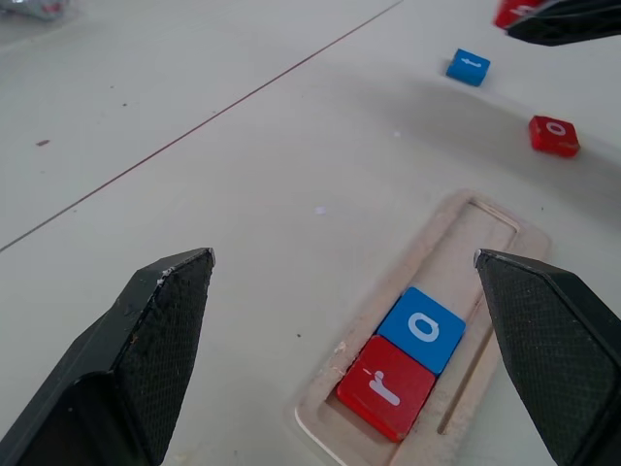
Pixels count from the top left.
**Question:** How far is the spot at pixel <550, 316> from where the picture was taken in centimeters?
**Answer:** 7.2

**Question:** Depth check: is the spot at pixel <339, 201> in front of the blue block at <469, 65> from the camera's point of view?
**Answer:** yes

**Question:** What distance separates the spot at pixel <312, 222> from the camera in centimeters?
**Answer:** 21.3

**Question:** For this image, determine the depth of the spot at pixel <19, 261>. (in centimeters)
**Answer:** 17.6

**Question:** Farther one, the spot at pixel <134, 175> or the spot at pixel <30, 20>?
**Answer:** spot at pixel <30, 20>

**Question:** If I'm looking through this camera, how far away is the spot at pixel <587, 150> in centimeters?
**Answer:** 28.2

